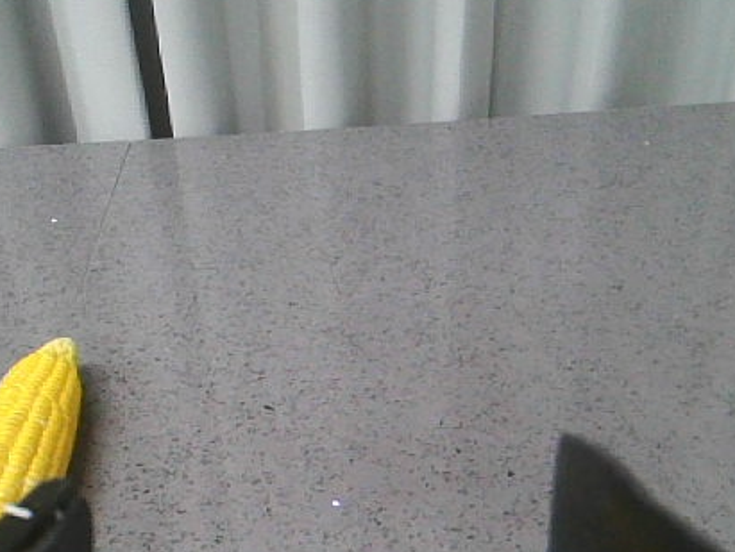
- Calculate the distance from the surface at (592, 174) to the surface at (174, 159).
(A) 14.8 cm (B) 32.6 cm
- B
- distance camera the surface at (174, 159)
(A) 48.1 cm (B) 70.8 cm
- B
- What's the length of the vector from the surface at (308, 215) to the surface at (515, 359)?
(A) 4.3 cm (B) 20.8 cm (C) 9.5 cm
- B
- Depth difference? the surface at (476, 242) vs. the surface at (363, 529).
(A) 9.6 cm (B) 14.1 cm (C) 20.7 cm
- C
